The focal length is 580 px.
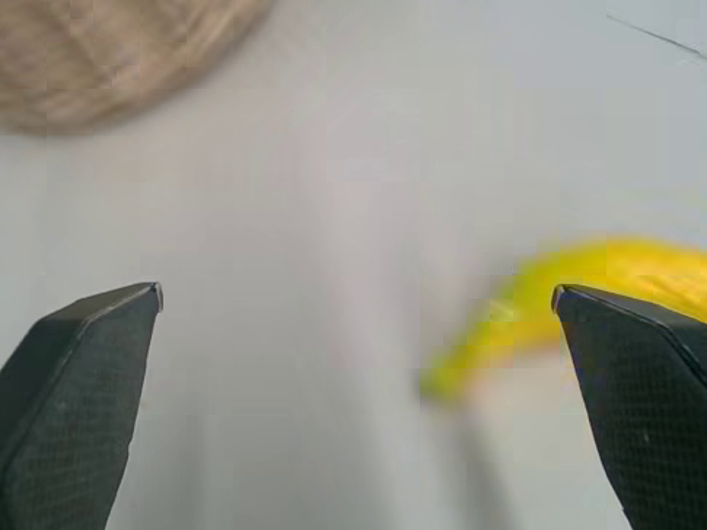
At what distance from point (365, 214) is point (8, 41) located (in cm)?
15.6

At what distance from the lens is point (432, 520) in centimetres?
16.2

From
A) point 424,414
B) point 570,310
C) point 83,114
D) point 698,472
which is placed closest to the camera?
point 698,472

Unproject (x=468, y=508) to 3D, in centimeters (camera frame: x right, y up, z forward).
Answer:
(3.2, -6.8, 16.2)

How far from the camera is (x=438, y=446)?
172mm

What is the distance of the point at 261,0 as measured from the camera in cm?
27.0

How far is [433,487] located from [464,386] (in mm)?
31

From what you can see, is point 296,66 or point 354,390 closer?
point 354,390

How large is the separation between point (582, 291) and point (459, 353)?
88 mm

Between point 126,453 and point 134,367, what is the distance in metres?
0.013

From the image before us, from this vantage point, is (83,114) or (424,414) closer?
(424,414)

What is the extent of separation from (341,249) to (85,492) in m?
0.147

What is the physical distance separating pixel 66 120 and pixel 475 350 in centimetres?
20.2

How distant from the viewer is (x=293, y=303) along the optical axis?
0.656 feet

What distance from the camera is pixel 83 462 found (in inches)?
2.72

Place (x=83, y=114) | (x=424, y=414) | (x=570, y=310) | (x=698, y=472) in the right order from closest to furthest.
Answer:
(x=698, y=472), (x=570, y=310), (x=424, y=414), (x=83, y=114)

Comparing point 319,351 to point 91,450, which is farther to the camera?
point 319,351

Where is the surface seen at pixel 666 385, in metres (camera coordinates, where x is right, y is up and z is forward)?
(0.038, -0.015, 0.073)

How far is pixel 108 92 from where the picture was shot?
243 mm

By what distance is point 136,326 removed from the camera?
90mm

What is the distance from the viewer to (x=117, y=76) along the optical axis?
239 millimetres

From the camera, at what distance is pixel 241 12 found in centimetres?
26.1

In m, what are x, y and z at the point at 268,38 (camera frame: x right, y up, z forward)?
(-0.041, 0.109, 0.273)
